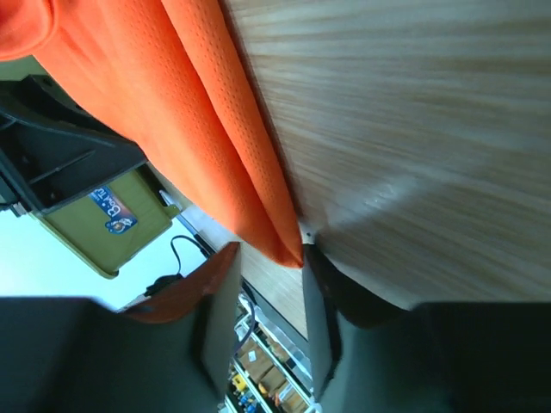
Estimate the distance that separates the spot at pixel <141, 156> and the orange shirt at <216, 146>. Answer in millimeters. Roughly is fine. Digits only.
143
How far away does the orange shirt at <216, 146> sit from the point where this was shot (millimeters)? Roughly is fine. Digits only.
111
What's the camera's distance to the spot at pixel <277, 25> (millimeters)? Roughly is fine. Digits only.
68
